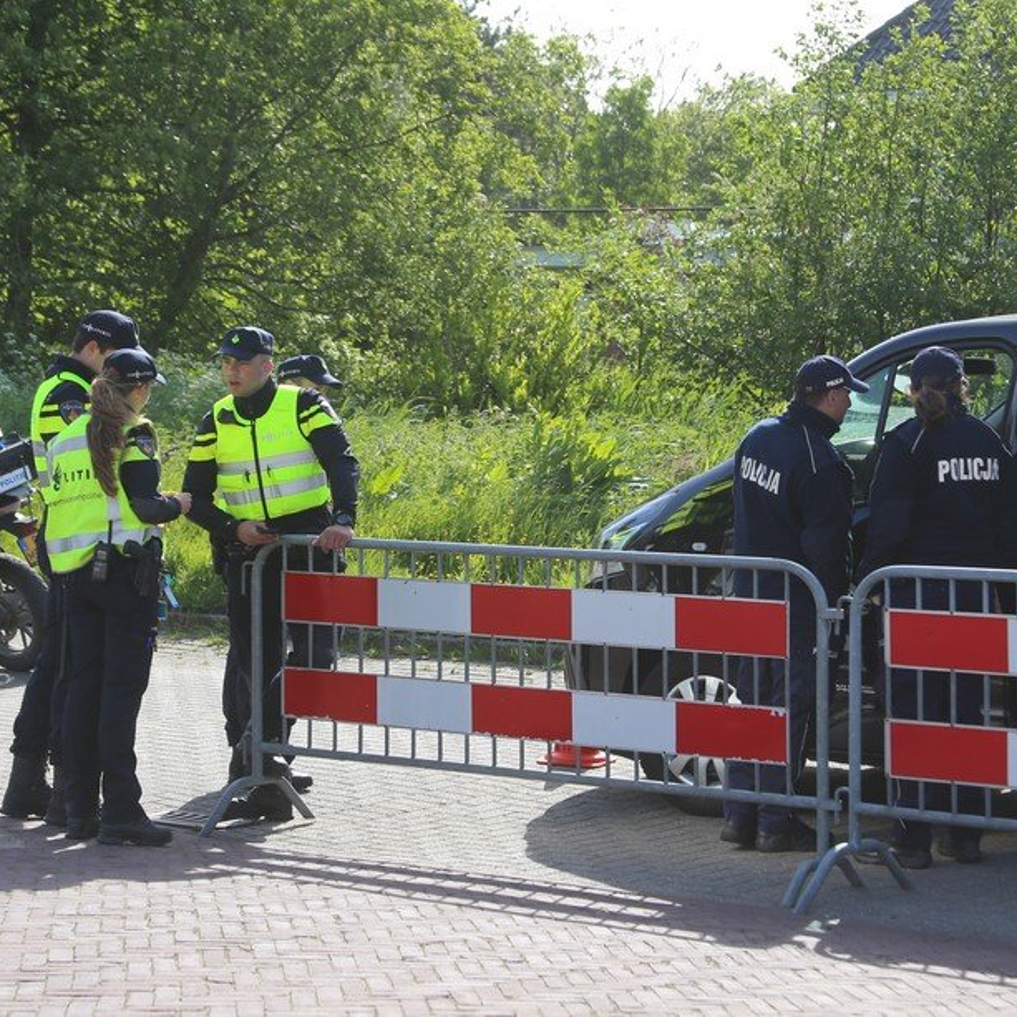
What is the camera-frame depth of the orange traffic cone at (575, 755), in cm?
797.3
